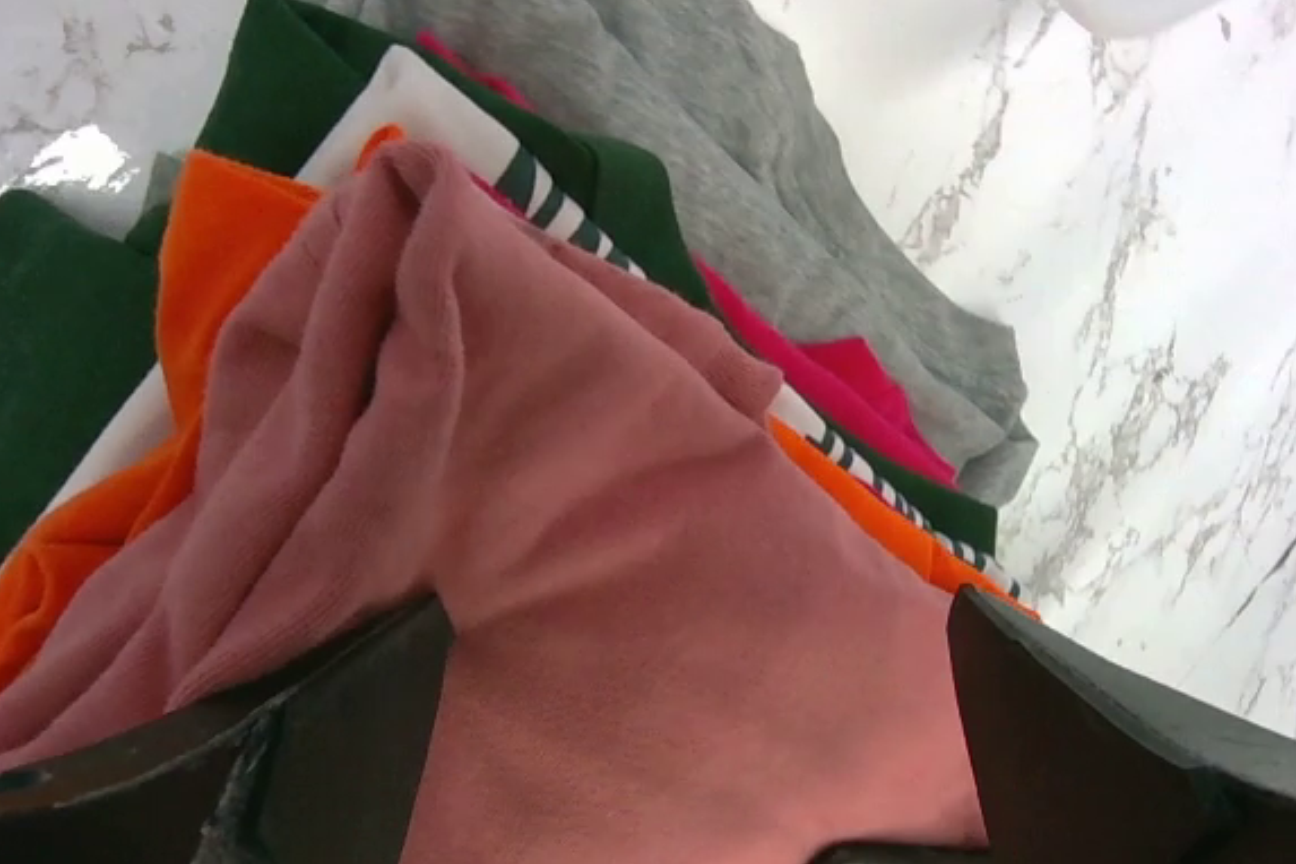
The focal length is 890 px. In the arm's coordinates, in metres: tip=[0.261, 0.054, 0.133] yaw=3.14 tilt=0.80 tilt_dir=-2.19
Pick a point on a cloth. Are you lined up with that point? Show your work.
Cloth: pixel (625, 48)
Spot straight below the gripper: (670, 603)
Gap right in the picture ≈ 0.044 m, ignoring height (the point only appears left of the landing spot because of the viewpoint)
Gap up in the picture ≈ 0.114 m
Picture right, in the arm's axes = (cos(yaw), sin(yaw)) = (cos(3.14), sin(3.14)) = (-1.000, 0.002)
Picture up, in the arm's axes = (-sin(yaw), cos(yaw)) = (-0.002, -1.000)
Move = gap right × picture right + gap up × picture up = 0.044 × (-1.000, 0.002) + 0.114 × (-0.002, -1.000) = (-0.044, -0.114) m
Target = tip + move = (0.261, 0.054) + (-0.044, -0.114) = (0.217, -0.060) m
Length of the move = √((-0.044)² + (-0.114)²) = 0.122 m
Lined up (within 0.02 m)? 0.122 ≥ 0.02, so no
